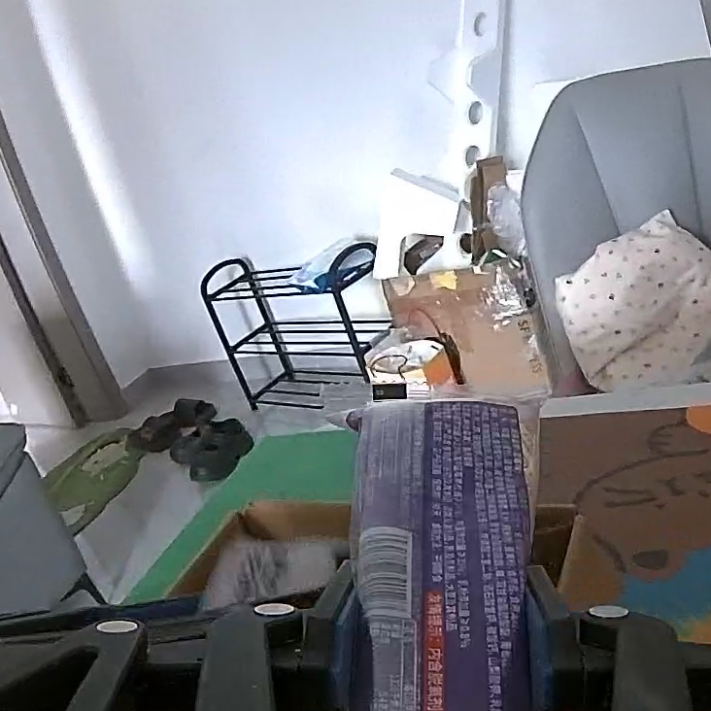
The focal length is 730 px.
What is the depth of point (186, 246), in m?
2.50
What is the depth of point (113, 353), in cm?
280.2
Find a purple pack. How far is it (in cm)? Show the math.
Position in the image: (439, 511)
Opposite edges: (358, 587), (524, 592)
Size in the image = √((524 − 358)² + (592 − 587)²) = 166 px
Real size ≈ 3.0 cm
Distance = focal length × real size ÷ size in the image = 730 × 3.0 ÷ 166 = 13.2 cm
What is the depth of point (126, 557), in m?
1.89
